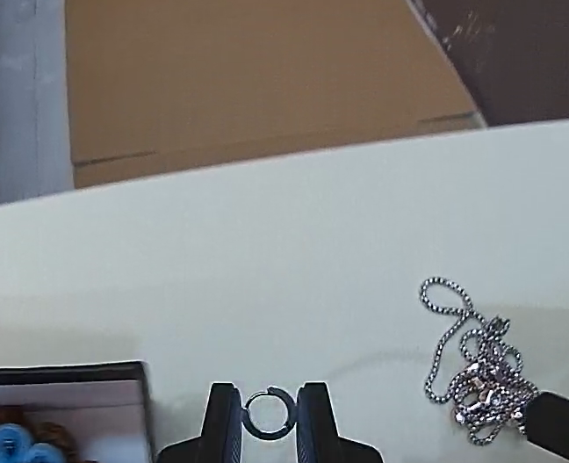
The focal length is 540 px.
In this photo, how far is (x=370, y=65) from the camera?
0.916m

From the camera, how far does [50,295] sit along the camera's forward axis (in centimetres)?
19.8

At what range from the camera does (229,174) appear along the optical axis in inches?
9.36

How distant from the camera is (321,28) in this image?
0.944 metres

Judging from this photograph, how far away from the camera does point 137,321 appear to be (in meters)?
0.200

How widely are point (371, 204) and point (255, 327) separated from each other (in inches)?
3.13

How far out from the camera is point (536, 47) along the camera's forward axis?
744 millimetres

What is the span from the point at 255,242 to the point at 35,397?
0.110 metres

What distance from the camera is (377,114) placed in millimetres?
865

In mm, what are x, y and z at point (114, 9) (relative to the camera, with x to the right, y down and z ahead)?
(-304, -407, 893)

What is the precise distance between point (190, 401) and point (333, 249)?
0.286 feet

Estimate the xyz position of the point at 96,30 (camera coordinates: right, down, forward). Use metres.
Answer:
(-0.325, -0.355, 0.861)

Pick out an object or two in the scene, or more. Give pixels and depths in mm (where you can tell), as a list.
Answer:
- tangled silver ball-chain necklace (476, 374)
- white bench (261, 264): 221 mm
- small dark metal ring (267, 415)

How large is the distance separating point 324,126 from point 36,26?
542 mm

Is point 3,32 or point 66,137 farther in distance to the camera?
point 3,32

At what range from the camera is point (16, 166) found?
28.10 inches

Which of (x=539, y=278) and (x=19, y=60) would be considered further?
(x=19, y=60)

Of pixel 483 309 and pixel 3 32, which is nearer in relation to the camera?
pixel 483 309
